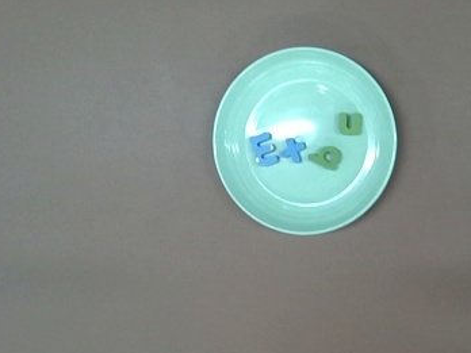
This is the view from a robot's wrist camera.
Set the gripper width for the green plate at column 303, row 138: how wide is it, in centimetres? No need to be exact. -> 20
I want to know how far the green plate at column 303, row 138 is from the camera. I need it in centimetres. No need to be exact. -> 58
